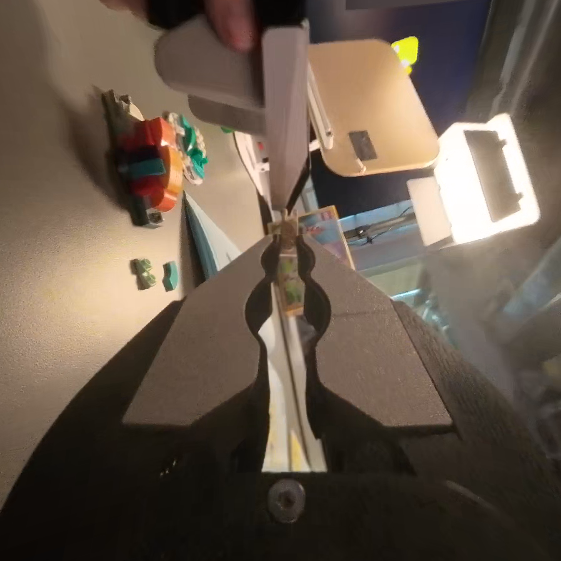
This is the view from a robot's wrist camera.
Operator: Does the point at (305, 294) or the point at (106, 471) sit farther from the camera?
Robot: Farther: the point at (305, 294)
Operator: Does the point at (289, 75) or the point at (159, 249) sit farther from the camera?
Robot: Farther: the point at (159, 249)
Operator: Does the point at (393, 103) or the point at (204, 67) sit farther from the camera?
Robot: Farther: the point at (393, 103)
